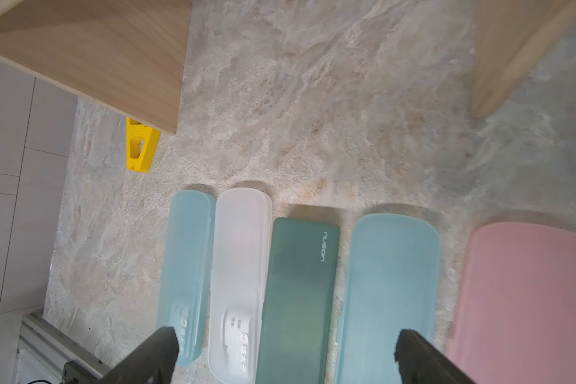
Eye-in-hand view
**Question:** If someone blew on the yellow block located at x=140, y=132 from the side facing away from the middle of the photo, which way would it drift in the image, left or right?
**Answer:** right

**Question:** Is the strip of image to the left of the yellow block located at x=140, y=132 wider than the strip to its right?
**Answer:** no

